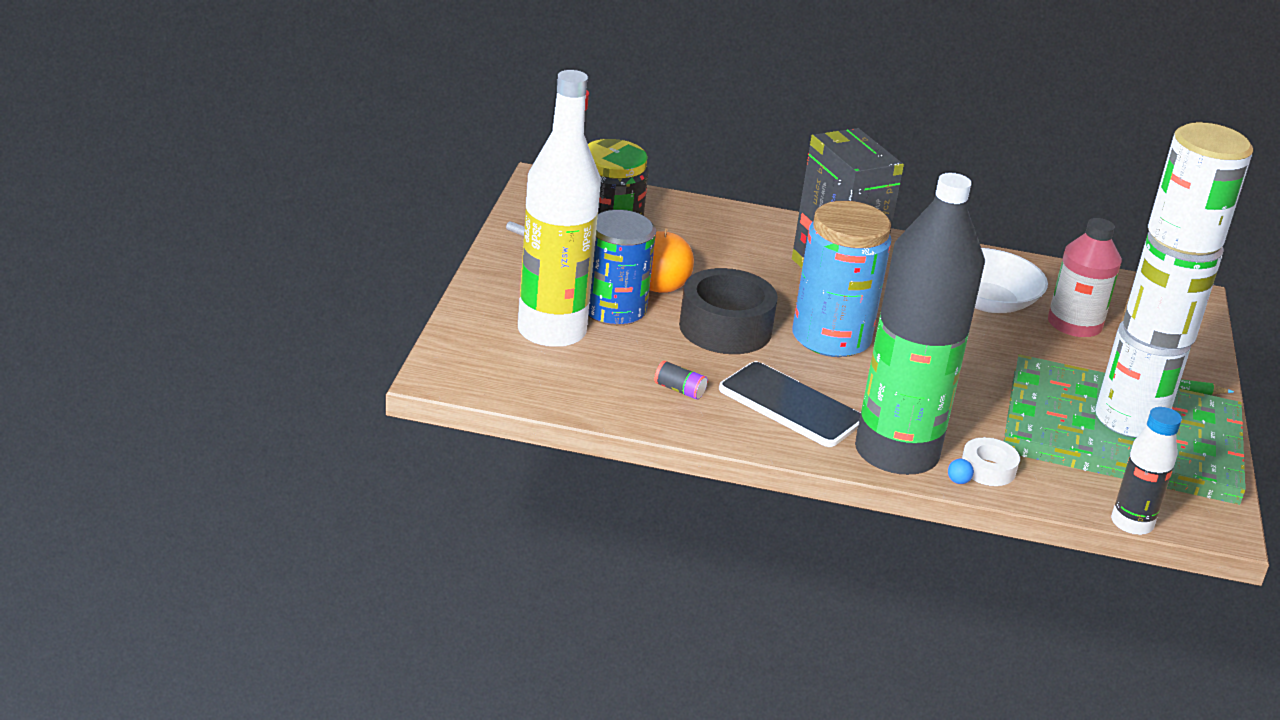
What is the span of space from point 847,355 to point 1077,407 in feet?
0.83

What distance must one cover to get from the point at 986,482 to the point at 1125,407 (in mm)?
174

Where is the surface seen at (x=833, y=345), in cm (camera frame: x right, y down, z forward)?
(21.2, -1.6, 197.3)

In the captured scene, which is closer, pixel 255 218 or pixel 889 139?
pixel 255 218

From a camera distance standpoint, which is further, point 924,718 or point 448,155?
point 448,155

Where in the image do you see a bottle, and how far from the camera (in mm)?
[560, 226], 1872 mm

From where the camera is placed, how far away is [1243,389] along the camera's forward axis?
320.9 cm

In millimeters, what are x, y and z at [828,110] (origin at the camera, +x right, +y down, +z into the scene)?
(421, -558, 4026)

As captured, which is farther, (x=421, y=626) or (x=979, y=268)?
(x=421, y=626)

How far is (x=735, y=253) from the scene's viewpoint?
85.09 inches

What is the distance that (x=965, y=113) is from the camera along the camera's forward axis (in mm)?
4083

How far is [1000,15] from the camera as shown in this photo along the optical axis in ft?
15.11

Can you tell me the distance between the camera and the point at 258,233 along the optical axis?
3336mm

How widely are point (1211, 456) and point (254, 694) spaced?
124.4 centimetres

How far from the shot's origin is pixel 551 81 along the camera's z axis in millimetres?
4014

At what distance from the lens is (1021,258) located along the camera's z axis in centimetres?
214.8

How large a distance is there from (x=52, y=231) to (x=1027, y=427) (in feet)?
6.73

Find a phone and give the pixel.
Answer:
(792, 403)

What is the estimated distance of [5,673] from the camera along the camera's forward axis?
2.34 metres
